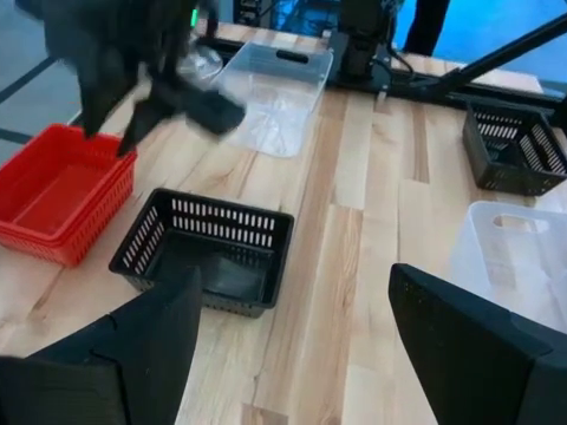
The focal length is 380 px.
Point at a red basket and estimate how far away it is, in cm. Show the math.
Pixel: (41, 207)
Opposite edges: (12, 159), (104, 227)
Size in pixels = √((104 − 12)² + (227 − 159)²) = 114 px
Real size ≈ 12.6 cm
Distance = focal length × real size ÷ size in pixels = 380 × 12.6 ÷ 114 = 42.0 cm
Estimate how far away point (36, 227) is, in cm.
43.2
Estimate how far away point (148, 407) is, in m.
0.070
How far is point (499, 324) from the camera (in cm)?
6.9
